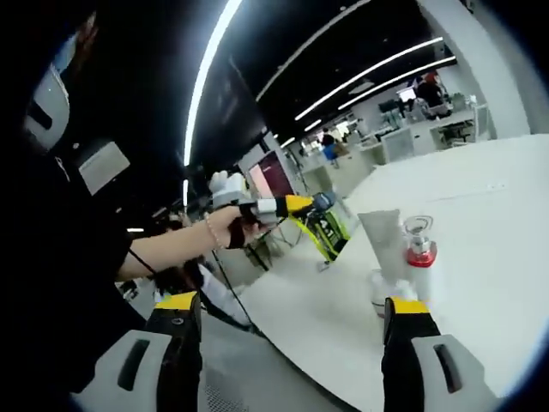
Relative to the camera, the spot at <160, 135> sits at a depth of 2435 mm.
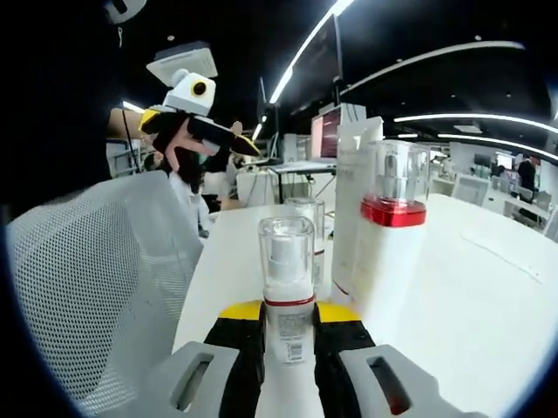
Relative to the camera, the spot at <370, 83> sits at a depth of 2933 mm.
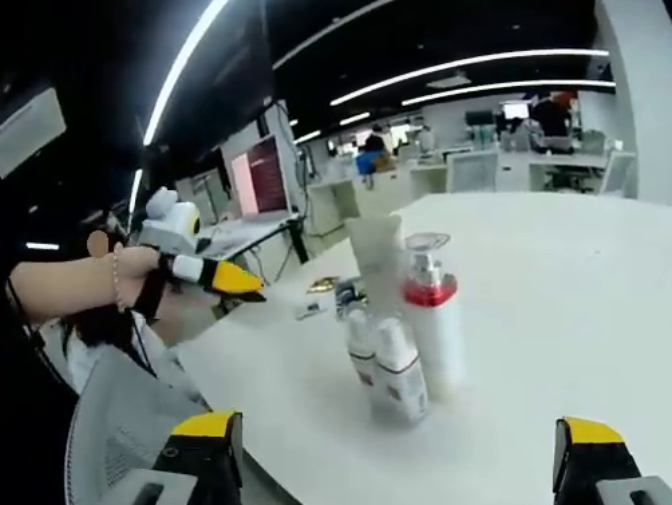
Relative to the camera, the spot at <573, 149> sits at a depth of 2184 mm.
